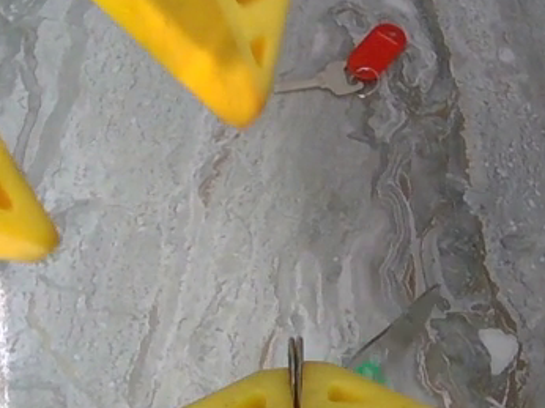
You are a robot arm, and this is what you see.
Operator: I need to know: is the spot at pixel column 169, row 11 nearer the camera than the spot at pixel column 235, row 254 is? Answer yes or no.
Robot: yes
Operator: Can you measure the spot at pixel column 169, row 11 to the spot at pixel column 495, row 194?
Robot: about 246 mm
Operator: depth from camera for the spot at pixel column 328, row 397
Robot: about 82 mm
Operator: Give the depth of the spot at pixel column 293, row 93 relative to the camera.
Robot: about 357 mm
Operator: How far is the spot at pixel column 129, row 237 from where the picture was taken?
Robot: about 321 mm
